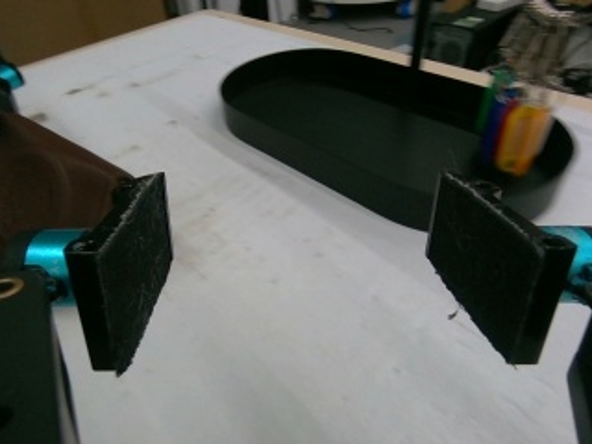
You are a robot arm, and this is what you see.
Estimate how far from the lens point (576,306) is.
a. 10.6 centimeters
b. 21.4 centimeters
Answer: b
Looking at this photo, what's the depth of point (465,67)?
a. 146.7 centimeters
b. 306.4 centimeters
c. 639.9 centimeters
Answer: a
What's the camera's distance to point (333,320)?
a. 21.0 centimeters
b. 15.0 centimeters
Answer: a
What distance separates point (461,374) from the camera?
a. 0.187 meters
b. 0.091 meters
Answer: a
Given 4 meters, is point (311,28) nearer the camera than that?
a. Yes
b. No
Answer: a
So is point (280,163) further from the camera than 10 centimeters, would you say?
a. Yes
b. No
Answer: a
